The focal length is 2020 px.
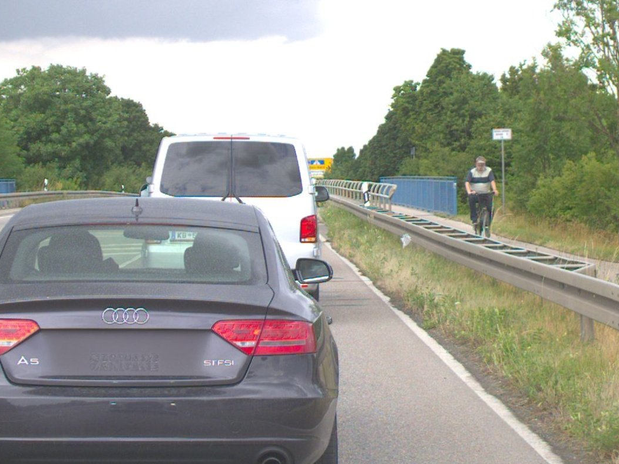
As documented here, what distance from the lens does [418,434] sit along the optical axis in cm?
1203

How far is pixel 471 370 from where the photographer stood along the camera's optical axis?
16.0 meters

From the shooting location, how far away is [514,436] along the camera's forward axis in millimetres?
11915

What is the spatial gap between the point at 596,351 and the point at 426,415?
266 centimetres

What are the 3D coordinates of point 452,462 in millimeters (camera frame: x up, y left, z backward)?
(-1231, -767, -10886)

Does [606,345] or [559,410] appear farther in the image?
[606,345]

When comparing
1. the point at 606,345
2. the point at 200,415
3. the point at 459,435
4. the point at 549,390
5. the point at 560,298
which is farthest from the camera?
the point at 560,298

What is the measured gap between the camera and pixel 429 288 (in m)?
25.1

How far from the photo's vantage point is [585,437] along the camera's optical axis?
11481mm

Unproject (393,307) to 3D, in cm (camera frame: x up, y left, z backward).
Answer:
(-87, -98, -2364)

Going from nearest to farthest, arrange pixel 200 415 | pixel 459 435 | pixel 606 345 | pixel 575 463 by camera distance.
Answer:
pixel 200 415 < pixel 575 463 < pixel 459 435 < pixel 606 345

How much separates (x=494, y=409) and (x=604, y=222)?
114 ft

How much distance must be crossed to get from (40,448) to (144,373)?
514 mm

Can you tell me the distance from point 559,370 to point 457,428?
1573mm

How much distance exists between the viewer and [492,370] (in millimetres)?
15861

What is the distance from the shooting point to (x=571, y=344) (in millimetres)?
15271

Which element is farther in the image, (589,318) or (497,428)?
(589,318)

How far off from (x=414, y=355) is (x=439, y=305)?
4852 mm

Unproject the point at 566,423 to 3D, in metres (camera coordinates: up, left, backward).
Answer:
(-1.14, -1.54, -12.19)

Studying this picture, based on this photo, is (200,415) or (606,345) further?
(606,345)

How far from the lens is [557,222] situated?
49617mm

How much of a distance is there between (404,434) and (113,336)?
424 centimetres

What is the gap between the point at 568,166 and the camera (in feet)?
188
